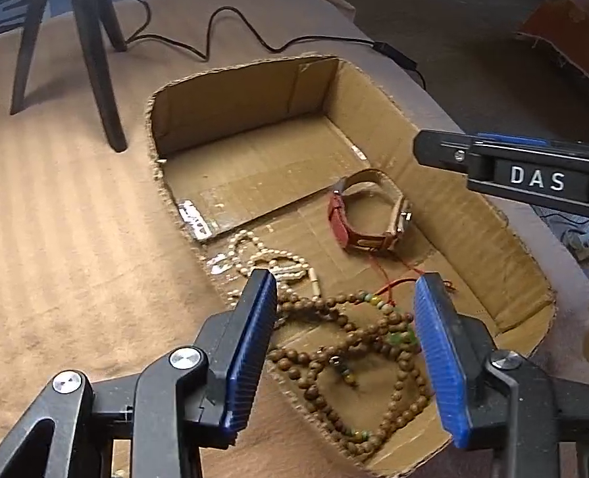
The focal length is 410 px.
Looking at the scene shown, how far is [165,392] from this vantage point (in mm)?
73

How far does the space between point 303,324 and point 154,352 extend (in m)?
0.092

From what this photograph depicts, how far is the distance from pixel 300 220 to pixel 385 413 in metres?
0.143

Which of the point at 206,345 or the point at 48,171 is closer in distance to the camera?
the point at 206,345

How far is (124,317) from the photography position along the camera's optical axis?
9.07 inches

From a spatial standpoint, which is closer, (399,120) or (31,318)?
(31,318)

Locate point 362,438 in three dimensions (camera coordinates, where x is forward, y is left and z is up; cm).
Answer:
(20.7, -3.4, -11.4)

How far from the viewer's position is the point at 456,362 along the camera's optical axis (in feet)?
0.243

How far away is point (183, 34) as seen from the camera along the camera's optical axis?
1.241 ft

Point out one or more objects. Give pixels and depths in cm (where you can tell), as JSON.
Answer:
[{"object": "wooden bead strand", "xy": [355, 356]}, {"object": "cardboard box", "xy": [236, 93], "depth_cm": 28.3}]

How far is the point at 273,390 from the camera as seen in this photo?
0.227 metres

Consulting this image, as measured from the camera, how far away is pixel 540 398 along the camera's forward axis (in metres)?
0.058

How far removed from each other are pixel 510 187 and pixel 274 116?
0.233 m

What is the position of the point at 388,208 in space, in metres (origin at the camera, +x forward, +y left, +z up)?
(0.306, -0.072, 0.023)

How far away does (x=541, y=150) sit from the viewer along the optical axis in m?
0.116

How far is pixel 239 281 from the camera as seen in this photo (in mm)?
253

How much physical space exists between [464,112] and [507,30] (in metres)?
0.793
